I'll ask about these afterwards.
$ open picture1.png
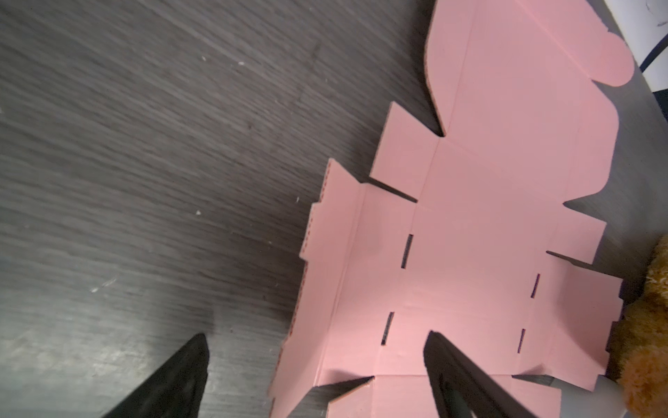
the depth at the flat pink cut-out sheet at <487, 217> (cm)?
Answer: ~16.6 cm
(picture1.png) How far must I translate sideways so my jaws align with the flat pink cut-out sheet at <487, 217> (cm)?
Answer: 12.2 cm right
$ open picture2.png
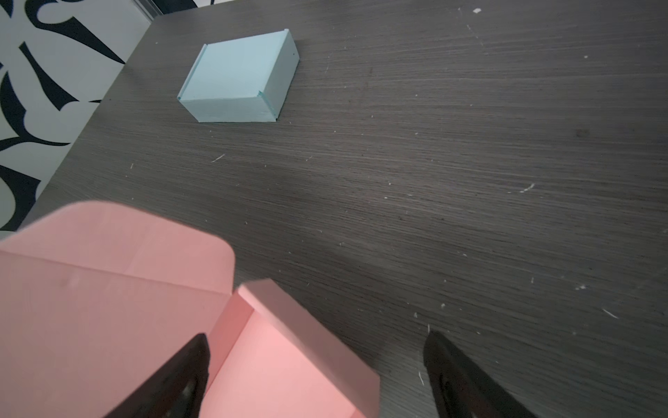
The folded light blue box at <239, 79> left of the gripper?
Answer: yes
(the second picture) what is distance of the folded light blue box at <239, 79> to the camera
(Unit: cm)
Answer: ~30.3 cm
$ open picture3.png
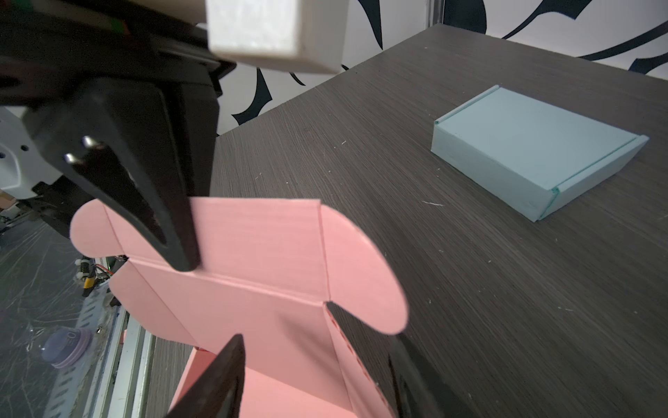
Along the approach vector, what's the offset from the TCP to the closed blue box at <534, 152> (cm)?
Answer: ~17.3 cm
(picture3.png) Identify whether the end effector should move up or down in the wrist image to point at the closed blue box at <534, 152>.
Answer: up
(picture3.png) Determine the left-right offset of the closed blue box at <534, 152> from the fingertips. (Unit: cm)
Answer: 22.2 cm right
